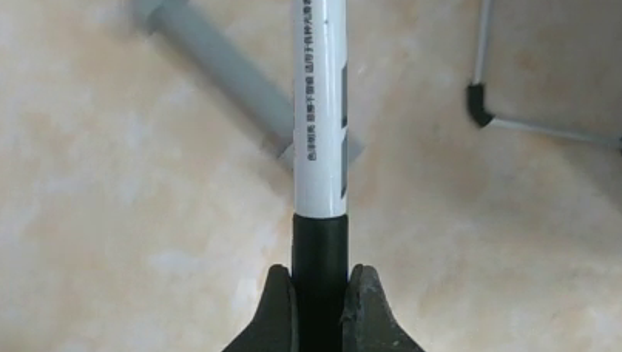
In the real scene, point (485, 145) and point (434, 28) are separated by 8 centimetres, point to point.
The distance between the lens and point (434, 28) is 39 centimetres.
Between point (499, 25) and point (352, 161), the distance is 12 centimetres.
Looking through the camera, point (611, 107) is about 41 centimetres away.
